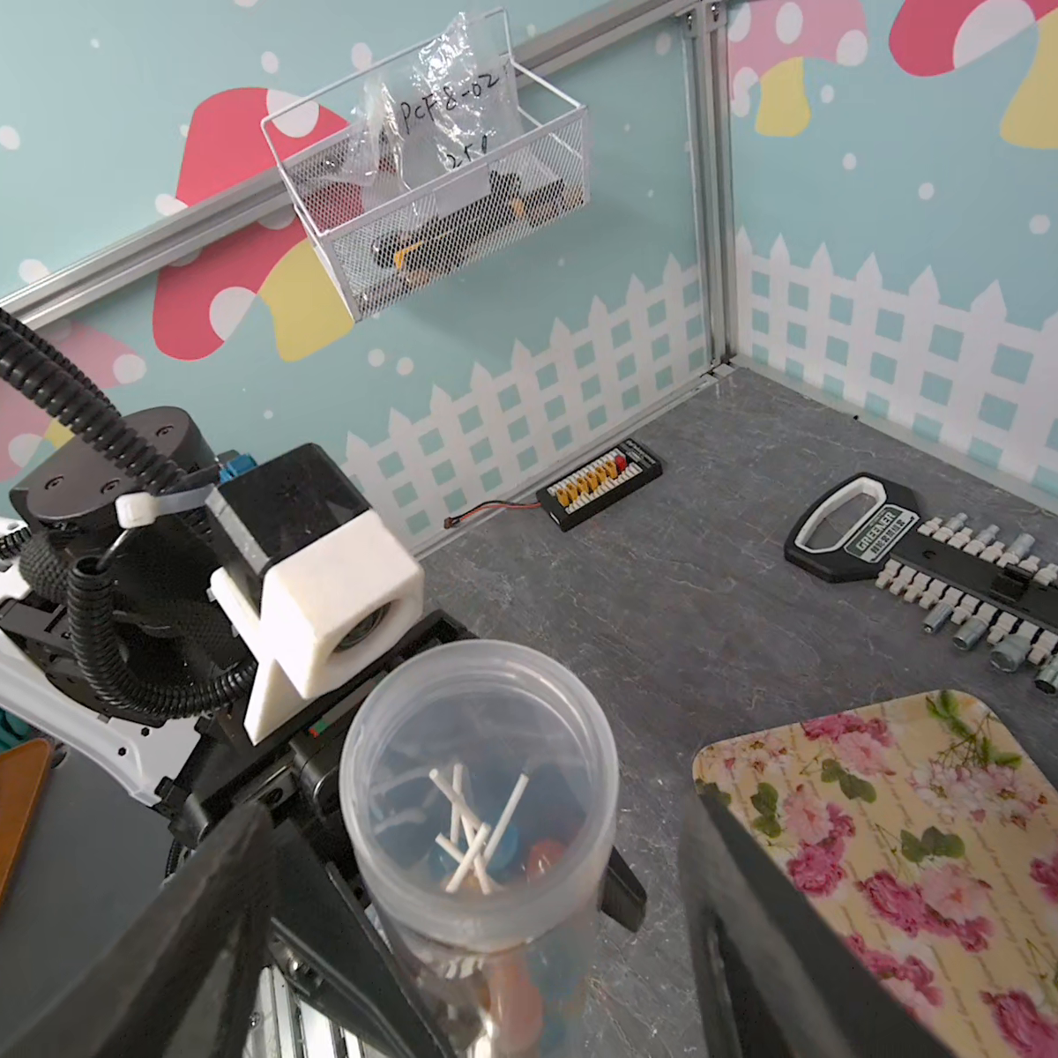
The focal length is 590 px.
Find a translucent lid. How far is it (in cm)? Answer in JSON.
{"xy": [485, 714], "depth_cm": 13.1}
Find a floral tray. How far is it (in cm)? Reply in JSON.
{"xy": [908, 817], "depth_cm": 41.2}
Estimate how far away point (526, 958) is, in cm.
11.0
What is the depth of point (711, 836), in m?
0.076
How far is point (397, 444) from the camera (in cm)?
78.0
